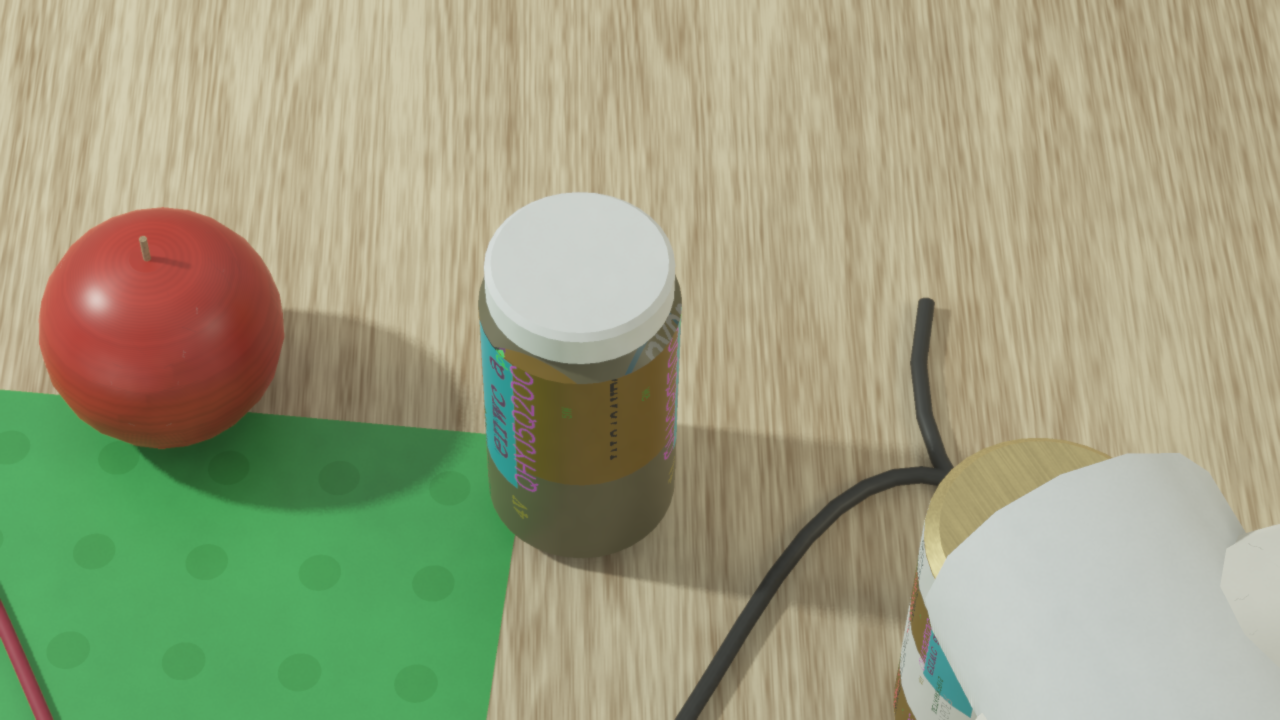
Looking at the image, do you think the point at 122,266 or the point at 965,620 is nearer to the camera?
the point at 965,620

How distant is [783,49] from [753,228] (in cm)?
9.1

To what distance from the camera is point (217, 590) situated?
35.30 inches

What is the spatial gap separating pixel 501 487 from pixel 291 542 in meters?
0.08

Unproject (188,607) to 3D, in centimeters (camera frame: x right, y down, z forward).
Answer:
(-15.1, 8.3, 89.2)

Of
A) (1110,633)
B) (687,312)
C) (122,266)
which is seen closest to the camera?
(1110,633)

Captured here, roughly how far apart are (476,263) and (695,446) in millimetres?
113

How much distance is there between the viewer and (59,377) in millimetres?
892

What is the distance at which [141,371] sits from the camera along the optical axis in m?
0.88

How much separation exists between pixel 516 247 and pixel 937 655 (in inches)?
7.03

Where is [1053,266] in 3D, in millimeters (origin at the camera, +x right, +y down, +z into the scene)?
(152, -34, 983)

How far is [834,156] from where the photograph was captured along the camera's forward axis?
1.01 m

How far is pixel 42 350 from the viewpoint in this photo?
900mm

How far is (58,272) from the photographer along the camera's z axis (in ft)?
2.94

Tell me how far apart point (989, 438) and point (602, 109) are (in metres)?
0.20

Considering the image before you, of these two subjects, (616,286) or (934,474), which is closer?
(616,286)

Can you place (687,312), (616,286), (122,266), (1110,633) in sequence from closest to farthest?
1. (1110,633)
2. (616,286)
3. (122,266)
4. (687,312)

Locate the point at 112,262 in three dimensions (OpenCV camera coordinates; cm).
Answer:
(-17.4, -3.2, 88.3)

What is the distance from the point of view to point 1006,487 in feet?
2.60

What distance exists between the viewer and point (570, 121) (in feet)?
3.35

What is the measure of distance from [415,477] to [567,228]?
0.14 meters

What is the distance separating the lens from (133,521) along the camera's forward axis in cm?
91.2
